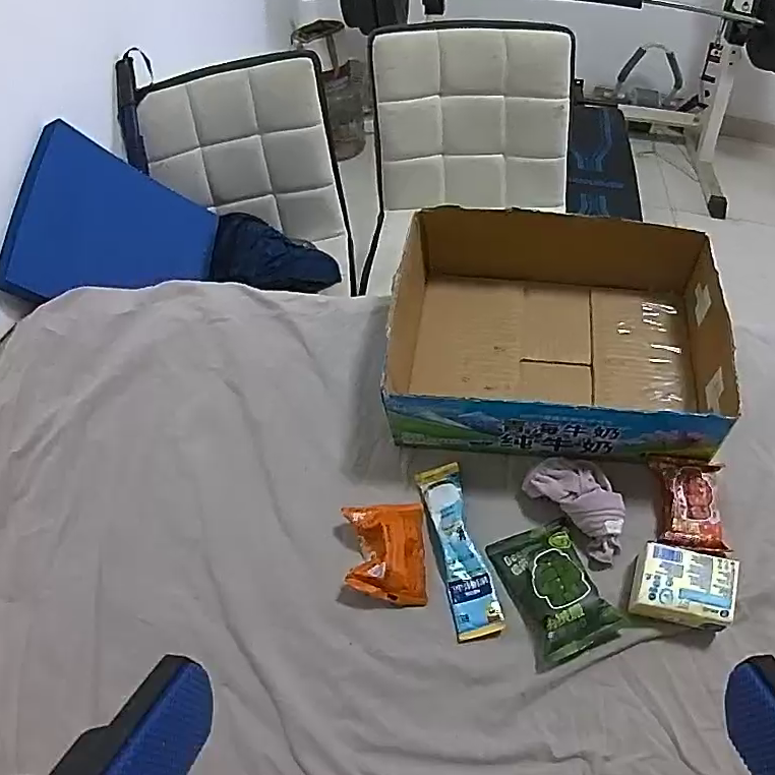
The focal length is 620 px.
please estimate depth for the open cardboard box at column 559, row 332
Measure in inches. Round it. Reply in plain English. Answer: The range from the camera to the open cardboard box at column 559, row 332 is 24 inches.
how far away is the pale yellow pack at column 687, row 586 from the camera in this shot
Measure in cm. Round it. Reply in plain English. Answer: The pale yellow pack at column 687, row 586 appears at a camera distance of 47 centimeters.
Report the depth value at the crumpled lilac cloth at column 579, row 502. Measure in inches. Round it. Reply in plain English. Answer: From the lens, the crumpled lilac cloth at column 579, row 502 is about 20 inches away.
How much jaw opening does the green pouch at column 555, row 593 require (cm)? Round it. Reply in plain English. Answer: The real width of the green pouch at column 555, row 593 is roughly 6 centimeters.
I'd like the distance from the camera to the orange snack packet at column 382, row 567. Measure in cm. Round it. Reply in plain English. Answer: From where the picture was taken, the orange snack packet at column 382, row 567 is about 48 centimeters away.
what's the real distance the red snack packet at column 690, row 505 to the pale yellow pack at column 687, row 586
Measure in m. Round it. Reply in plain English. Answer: The direct distance between the red snack packet at column 690, row 505 and the pale yellow pack at column 687, row 586 works out to 0.07 meters.
